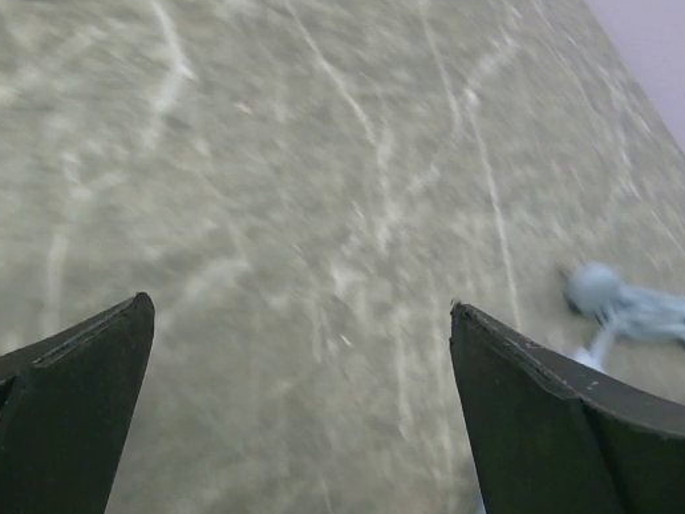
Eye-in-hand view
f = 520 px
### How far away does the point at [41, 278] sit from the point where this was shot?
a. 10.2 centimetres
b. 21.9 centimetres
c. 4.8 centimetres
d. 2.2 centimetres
b

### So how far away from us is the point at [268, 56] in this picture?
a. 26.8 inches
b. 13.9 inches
b

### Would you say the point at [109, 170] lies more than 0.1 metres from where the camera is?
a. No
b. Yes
b

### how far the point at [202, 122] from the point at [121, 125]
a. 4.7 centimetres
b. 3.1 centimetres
a

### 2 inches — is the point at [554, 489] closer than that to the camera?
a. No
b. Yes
a

